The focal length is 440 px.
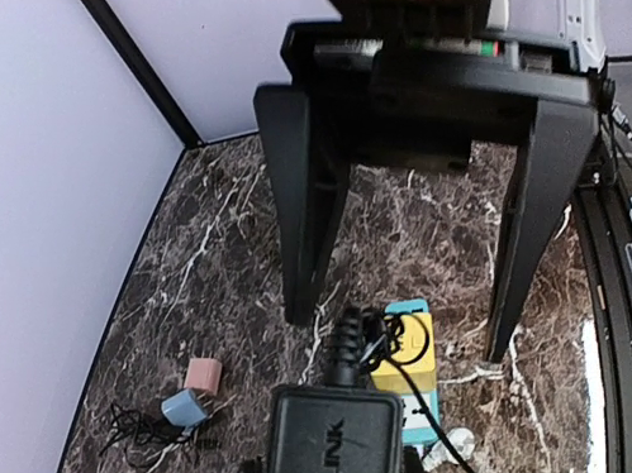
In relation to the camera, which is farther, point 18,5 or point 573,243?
point 18,5

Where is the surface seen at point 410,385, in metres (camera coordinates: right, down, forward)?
(0.090, 0.138, 0.383)

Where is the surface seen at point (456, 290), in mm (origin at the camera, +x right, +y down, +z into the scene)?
(167, 63, 495)

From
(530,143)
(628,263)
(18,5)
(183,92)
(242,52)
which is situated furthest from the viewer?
(183,92)

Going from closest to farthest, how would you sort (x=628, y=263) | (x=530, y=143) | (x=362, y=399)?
(x=362, y=399)
(x=530, y=143)
(x=628, y=263)

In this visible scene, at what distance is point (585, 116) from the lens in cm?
10.4

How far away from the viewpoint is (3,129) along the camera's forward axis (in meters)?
0.527

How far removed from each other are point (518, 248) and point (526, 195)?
15 mm

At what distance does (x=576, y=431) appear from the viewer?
1.136 feet

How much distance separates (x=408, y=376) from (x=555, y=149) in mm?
300

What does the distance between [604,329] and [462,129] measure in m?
0.385

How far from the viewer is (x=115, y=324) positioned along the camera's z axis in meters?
0.662

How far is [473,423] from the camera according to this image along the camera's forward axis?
0.395 metres

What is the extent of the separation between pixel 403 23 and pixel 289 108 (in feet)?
0.145

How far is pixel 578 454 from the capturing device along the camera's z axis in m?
0.332

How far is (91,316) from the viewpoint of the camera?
0.666m

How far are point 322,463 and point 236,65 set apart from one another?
84.5 centimetres

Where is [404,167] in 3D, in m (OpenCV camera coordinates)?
(0.037, -0.028, 0.176)

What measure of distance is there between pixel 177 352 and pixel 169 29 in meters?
0.605

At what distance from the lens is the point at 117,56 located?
2.525 feet

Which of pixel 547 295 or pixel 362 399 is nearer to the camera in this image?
pixel 362 399

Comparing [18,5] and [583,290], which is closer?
[583,290]

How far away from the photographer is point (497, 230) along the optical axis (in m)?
0.523
